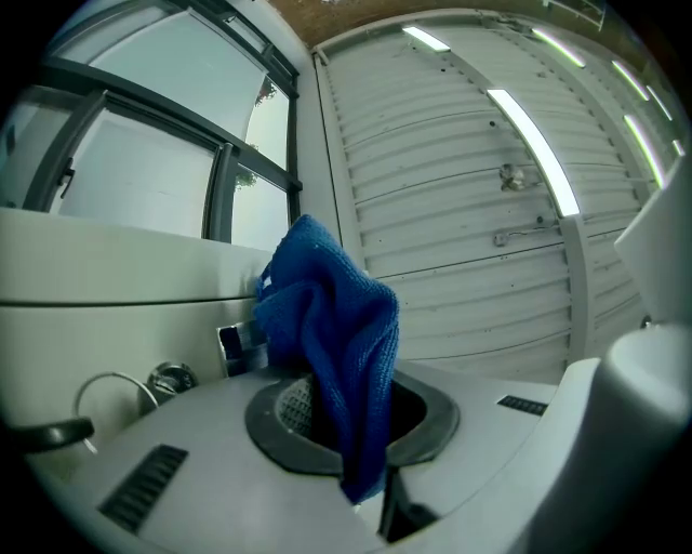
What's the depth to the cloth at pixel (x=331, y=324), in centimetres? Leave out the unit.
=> 8.8
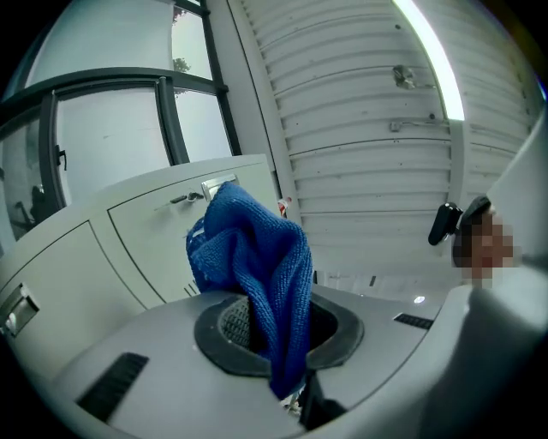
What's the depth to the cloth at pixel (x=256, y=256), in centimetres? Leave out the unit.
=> 9.2
